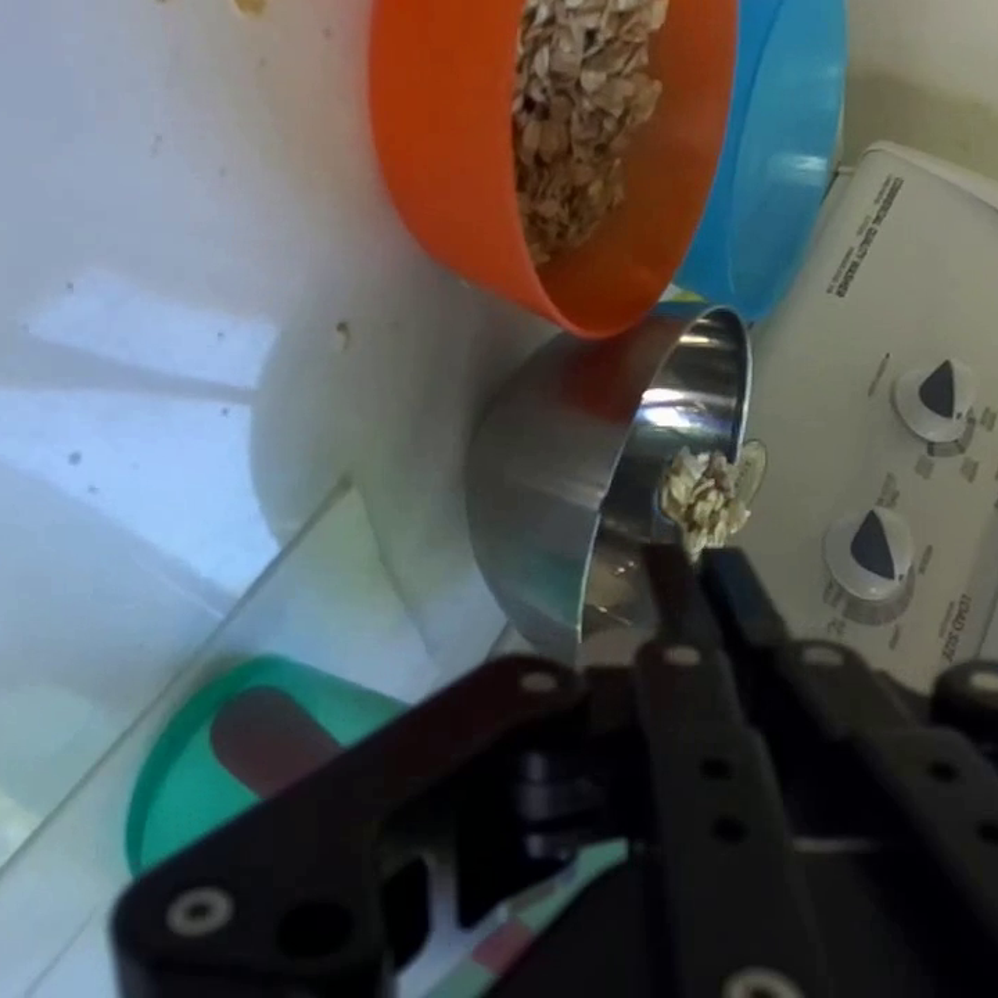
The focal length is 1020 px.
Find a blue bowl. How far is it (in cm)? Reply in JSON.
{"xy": [775, 171], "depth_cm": 39.8}
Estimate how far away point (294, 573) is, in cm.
25.6
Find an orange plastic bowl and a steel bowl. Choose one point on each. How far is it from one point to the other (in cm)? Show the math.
Orange plastic bowl: at (460, 209), depth ≈ 21.9 cm
Steel bowl: at (634, 397), depth ≈ 26.2 cm
Difference in the image plane ≈ 5.6 cm
Depth difference = 26.2 − 21.9 = 4.3 cm
Straight-line distance = √(difference in the image plane² + depth difference²) = √(5.6² + 4.3²) = 7.1 cm
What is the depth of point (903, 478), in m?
0.462
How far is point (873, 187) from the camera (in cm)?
54.5
